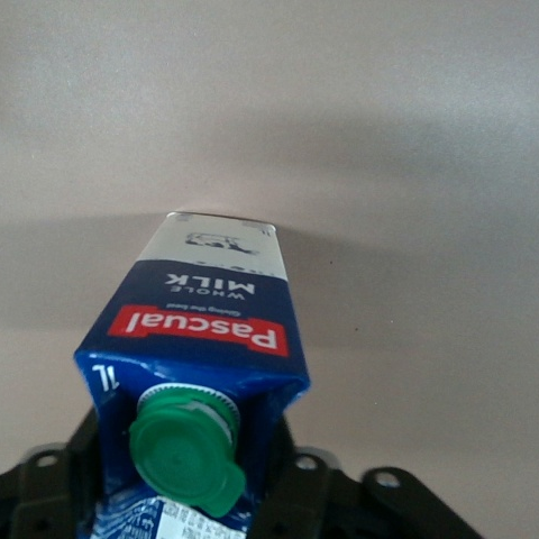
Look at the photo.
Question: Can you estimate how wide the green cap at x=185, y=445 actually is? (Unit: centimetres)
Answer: 3.2cm

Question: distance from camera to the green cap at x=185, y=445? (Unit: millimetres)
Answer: 116mm

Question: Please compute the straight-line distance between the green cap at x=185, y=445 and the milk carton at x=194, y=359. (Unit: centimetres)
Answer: 2.3cm

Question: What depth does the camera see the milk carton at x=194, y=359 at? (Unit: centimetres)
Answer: 12.5cm

